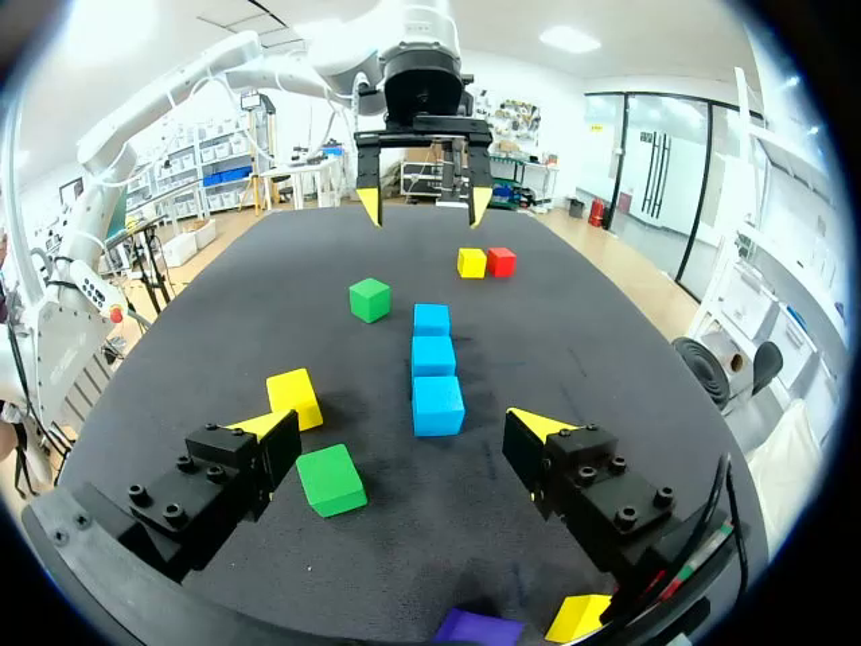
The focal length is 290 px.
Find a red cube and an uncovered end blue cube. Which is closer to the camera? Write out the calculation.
Red cube: pixel (501, 259), depth ≈ 35.9 cm
Uncovered end blue cube: pixel (437, 403), depth ≈ 16.9 cm
Compare the depths: 16.9 < 35.9
Answer: uncovered end blue cube
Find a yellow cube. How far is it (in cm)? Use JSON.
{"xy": [291, 393], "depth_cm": 16.5}
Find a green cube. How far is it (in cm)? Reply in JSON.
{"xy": [330, 478], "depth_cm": 12.3}
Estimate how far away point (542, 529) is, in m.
0.119
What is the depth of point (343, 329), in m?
0.272
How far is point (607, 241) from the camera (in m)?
3.089
